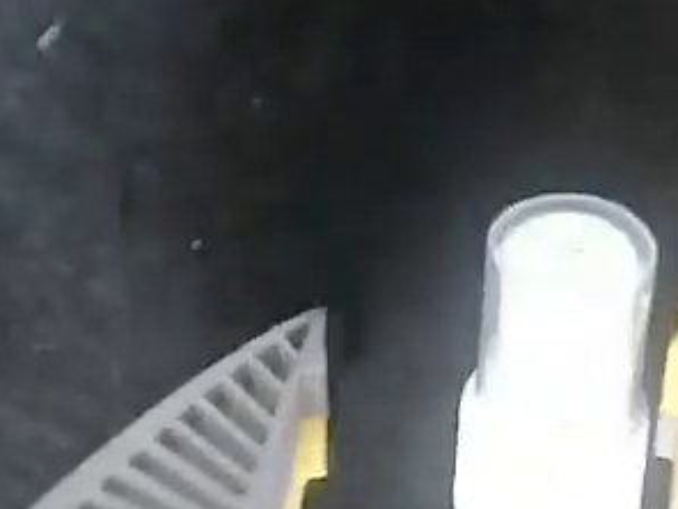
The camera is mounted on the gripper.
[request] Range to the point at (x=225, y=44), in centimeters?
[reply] 11.8
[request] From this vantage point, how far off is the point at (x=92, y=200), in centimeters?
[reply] 13.2
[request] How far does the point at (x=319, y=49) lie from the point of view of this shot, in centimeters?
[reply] 11.8
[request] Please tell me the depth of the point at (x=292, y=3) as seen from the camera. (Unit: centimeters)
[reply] 11.4
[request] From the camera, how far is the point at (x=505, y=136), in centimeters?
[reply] 12.4
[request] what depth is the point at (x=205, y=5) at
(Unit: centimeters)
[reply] 11.5
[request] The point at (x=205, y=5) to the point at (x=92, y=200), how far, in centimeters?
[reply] 3.1
